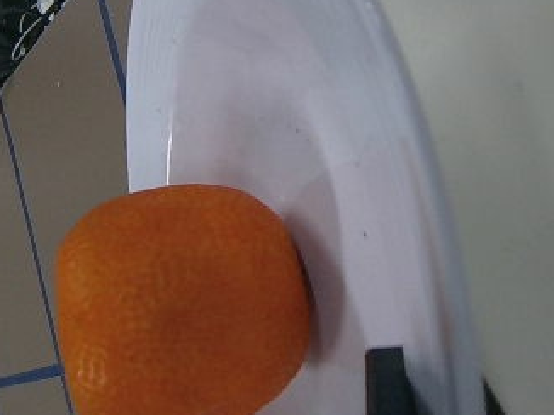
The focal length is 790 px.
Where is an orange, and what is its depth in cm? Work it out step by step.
Pixel: (184, 308)
Opposite edges: (59, 330), (306, 292)
Span in pixels = √((306 - 59)² + (330 - 292)²) = 250 px
Real span ≈ 6.9 cm
Distance = focal length · real span / span in pixels = 790 · 6.9 / 250 = 21.8 cm
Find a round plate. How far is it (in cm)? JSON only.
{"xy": [271, 89], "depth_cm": 21.8}
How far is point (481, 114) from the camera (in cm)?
26.4
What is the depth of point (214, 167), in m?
0.255
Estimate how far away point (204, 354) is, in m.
0.216
